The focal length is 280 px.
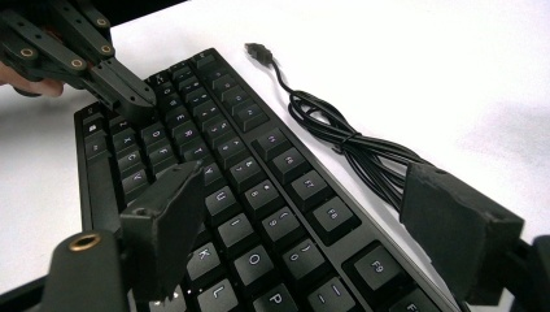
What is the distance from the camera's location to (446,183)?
0.242 ft

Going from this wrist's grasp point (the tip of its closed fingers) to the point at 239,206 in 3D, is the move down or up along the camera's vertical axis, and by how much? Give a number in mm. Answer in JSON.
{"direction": "down", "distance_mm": 18}

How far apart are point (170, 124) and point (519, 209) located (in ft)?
0.662

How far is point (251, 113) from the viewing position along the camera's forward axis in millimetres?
179

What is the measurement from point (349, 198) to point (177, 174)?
81 mm

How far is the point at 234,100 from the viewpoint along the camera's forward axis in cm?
19.1

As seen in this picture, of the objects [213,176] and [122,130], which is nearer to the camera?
[213,176]

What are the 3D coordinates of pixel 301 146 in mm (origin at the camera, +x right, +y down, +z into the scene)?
(15, -5, 157)

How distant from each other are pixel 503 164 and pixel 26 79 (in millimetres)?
302

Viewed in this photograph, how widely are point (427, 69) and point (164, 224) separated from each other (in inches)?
8.67

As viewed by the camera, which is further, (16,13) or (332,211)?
(16,13)

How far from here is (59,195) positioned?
7.48 inches

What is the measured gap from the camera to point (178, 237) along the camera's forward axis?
0.249 feet

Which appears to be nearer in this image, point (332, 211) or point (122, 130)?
point (332, 211)

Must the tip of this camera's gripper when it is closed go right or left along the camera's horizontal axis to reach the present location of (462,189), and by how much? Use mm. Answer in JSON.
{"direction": "right", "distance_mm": 39}

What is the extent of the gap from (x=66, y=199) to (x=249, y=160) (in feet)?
0.430

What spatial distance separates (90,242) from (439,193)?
0.278ft

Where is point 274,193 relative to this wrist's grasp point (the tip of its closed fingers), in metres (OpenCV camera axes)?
(-0.009, 0.012, 0.027)

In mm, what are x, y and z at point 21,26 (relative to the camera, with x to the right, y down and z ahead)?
(-148, -76, 164)

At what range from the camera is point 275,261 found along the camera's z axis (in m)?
0.122

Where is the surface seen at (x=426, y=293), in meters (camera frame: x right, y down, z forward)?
(0.055, 0.049, 0.101)

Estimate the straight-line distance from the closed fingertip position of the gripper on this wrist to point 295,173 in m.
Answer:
0.034

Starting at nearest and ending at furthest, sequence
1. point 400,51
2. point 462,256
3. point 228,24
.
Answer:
point 462,256 → point 400,51 → point 228,24

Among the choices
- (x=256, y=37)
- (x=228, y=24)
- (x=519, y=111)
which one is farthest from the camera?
(x=228, y=24)

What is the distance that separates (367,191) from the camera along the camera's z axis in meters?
0.155

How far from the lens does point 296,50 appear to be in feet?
0.859

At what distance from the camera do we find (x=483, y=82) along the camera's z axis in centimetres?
19.6
